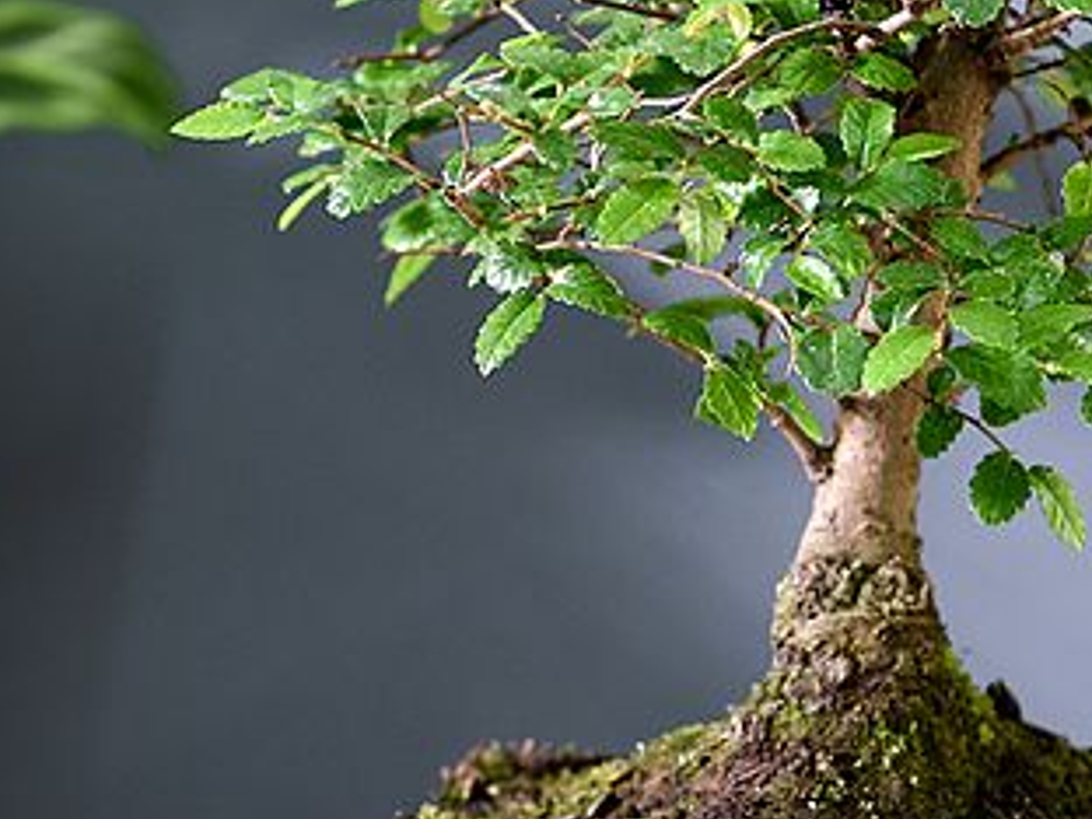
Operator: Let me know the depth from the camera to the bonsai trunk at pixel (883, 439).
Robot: I'd estimate 64.0 centimetres.
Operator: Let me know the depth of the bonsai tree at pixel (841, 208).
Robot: I'd estimate 58.7 centimetres.
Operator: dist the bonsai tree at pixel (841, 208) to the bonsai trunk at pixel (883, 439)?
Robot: roughly 6.3 centimetres
